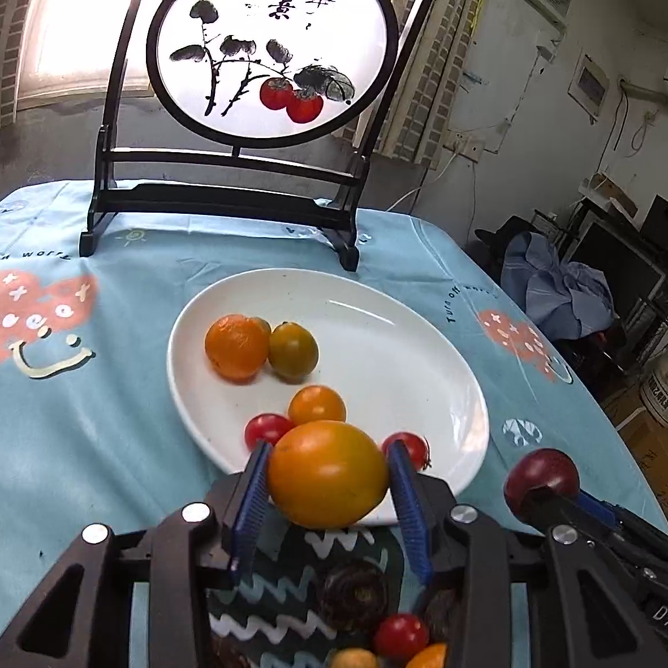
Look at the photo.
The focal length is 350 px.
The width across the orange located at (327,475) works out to 3.7 cm.
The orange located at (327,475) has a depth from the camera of 9.4 cm.
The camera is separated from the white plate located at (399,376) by 31.2 cm.
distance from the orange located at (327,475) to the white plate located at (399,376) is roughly 22.8 cm
